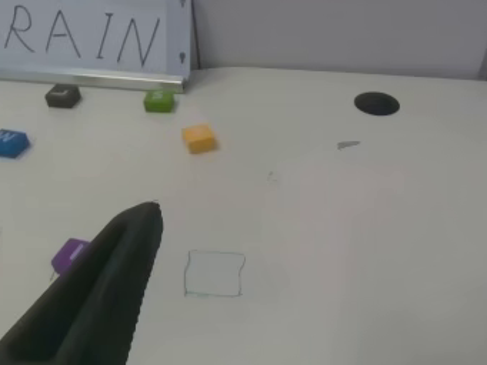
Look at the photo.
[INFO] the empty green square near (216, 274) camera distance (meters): 0.398
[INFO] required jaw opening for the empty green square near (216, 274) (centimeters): 4.8
